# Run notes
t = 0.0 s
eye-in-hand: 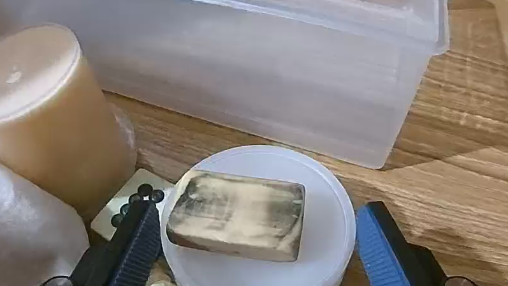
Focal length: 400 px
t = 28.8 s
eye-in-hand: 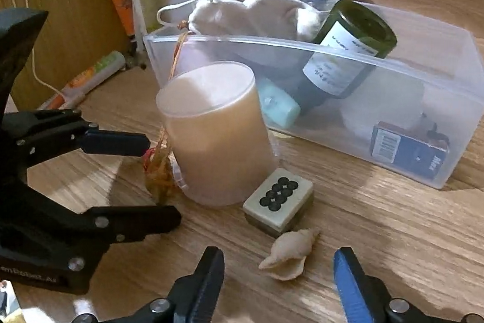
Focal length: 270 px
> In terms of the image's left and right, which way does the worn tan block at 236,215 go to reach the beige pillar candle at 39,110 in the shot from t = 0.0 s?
left
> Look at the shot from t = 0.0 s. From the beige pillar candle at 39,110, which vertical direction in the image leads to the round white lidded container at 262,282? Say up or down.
down
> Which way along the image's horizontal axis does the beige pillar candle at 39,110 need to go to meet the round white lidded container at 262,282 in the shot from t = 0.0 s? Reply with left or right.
right
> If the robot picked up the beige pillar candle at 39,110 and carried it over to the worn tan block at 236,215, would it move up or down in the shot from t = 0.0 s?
down
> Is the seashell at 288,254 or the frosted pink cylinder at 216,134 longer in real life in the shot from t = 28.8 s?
frosted pink cylinder
